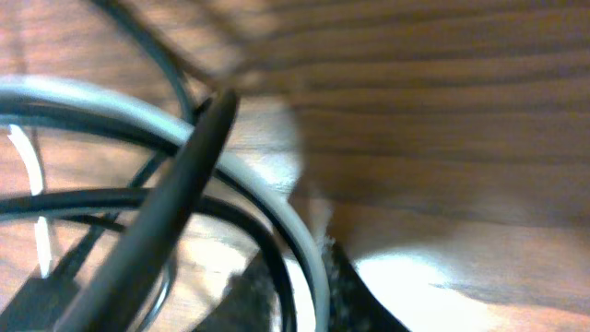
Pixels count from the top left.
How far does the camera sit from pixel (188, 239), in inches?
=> 4.3 in.
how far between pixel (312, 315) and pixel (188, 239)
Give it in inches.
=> 2.1 in.
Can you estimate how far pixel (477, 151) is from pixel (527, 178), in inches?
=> 0.5 in.
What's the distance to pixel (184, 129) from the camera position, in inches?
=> 3.6 in.
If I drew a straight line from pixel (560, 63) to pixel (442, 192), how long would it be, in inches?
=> 1.5 in.
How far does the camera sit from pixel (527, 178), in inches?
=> 2.8 in.
